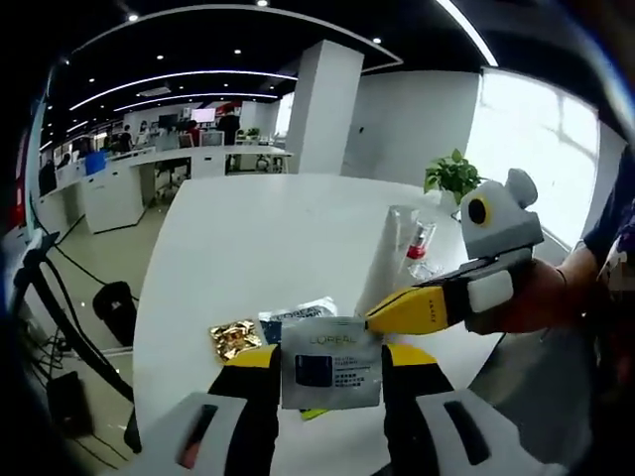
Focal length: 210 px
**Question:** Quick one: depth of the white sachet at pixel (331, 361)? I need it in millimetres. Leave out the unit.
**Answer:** 114

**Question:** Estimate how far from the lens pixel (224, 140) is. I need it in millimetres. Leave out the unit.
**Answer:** 3153

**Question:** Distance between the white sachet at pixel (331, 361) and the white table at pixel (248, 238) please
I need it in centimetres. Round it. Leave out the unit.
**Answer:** 41

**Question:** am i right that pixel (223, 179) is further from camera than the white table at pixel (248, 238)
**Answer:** Yep

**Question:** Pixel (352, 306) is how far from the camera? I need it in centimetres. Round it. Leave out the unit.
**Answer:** 33

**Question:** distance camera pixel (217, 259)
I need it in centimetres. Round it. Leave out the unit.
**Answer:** 37

